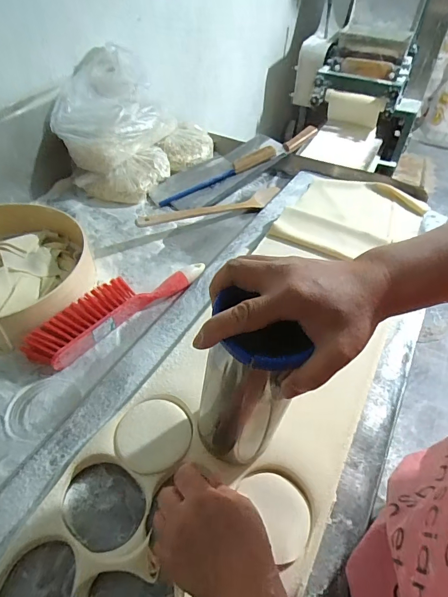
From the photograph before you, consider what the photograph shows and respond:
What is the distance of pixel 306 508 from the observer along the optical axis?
0.396m

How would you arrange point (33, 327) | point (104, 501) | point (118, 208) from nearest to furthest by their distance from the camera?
point (104, 501)
point (33, 327)
point (118, 208)

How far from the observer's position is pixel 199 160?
91.7 cm

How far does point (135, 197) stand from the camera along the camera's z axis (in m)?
0.838

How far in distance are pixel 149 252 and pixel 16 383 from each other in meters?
0.328

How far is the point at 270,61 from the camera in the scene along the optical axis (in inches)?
74.25

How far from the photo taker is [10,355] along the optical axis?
0.549 meters

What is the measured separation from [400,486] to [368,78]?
1.758 meters

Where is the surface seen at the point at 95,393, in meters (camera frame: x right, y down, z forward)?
(-0.169, 0.126, 0.493)

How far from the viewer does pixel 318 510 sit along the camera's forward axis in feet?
1.297

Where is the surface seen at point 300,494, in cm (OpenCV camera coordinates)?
(8.2, 21.2, 40.5)

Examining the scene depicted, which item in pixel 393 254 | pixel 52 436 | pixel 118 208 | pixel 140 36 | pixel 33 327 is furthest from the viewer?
pixel 140 36

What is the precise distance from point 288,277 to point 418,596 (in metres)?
0.201

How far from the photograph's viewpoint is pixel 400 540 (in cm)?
25.1

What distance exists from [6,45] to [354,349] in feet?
2.842

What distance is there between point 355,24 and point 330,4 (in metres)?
0.174

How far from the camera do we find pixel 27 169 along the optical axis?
0.775 metres

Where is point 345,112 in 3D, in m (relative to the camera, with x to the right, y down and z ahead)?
(0.557, -0.848, 1.713)

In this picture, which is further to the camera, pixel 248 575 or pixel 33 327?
pixel 33 327

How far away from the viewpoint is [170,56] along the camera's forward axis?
4.164ft

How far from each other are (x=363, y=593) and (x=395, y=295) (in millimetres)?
216

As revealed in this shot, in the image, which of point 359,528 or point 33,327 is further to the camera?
point 33,327

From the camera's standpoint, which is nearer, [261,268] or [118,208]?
[261,268]
